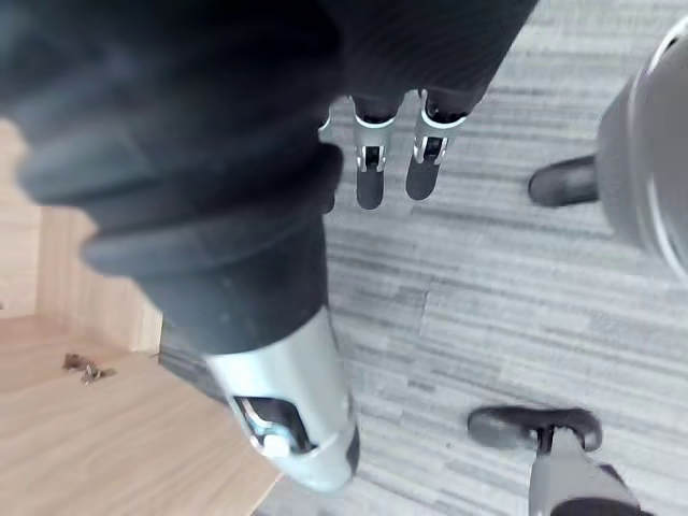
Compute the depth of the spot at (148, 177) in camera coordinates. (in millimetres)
Maybe 43 mm.
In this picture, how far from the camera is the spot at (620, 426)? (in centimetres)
Around 49.4 cm.
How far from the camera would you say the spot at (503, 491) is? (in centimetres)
Looks like 56.0 cm.
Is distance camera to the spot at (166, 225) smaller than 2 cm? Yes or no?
No.
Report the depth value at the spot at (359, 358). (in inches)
It's about 25.1 in away.
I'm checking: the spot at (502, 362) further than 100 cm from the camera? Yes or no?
No.
